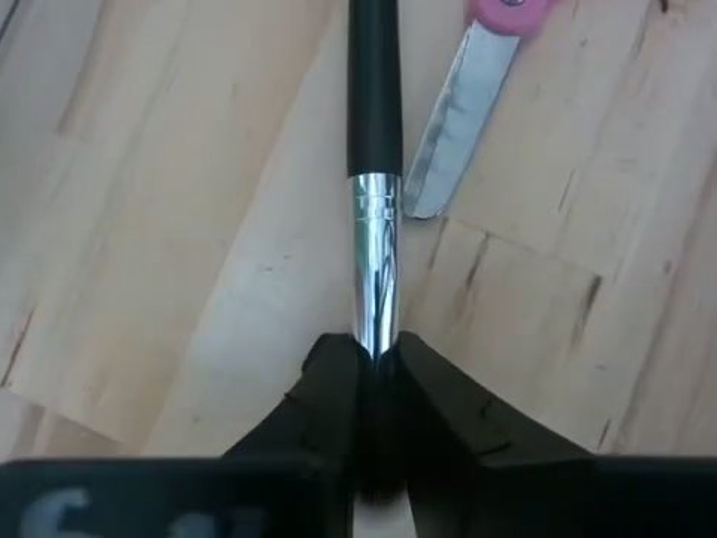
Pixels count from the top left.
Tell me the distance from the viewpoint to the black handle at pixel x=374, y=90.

about 8.7 cm

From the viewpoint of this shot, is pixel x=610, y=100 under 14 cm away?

yes

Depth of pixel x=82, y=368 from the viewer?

about 9.0 cm

